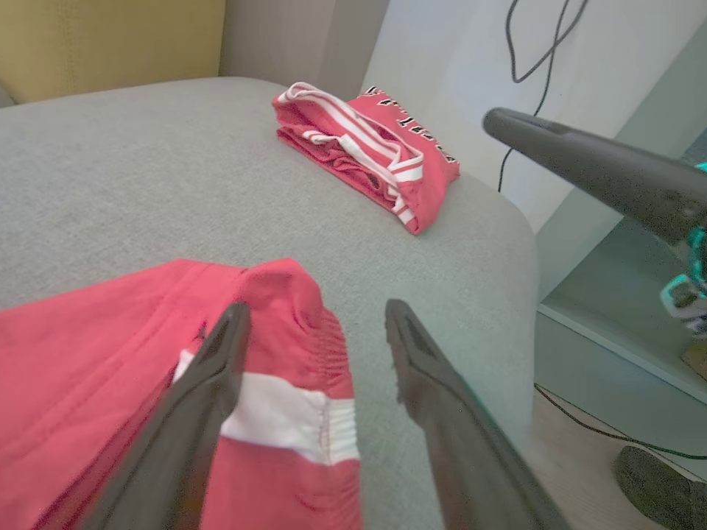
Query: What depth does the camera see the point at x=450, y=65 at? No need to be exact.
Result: 77 cm
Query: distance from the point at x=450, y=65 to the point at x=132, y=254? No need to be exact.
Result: 78 cm
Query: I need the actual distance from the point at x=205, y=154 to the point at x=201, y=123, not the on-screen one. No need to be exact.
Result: 7 cm
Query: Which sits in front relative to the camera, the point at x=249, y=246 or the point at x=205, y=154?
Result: the point at x=249, y=246
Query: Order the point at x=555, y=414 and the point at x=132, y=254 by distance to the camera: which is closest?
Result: the point at x=132, y=254
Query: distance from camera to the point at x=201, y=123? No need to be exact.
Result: 33 cm
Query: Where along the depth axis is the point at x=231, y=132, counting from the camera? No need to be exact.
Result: 34 cm
